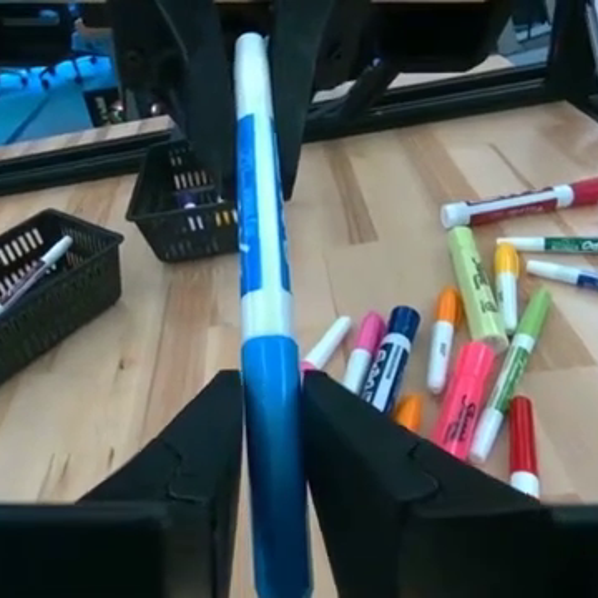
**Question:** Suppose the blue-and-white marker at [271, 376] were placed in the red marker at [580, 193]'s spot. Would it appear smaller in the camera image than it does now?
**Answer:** yes

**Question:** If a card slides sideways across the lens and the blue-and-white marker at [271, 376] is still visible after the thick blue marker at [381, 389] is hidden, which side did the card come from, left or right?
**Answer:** right

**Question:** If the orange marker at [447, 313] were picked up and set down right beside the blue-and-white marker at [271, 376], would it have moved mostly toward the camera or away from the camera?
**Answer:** toward the camera

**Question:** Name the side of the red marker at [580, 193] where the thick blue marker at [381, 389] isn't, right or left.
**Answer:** right

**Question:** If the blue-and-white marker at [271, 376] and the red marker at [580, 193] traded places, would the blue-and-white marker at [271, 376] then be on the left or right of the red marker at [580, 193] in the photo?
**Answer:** right

